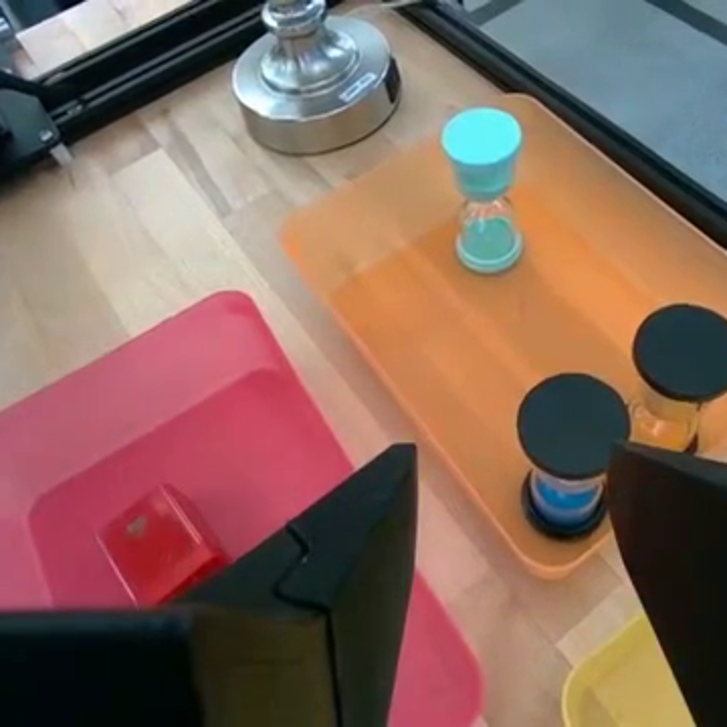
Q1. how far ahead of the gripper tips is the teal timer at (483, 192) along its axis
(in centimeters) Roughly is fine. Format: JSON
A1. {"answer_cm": 29}

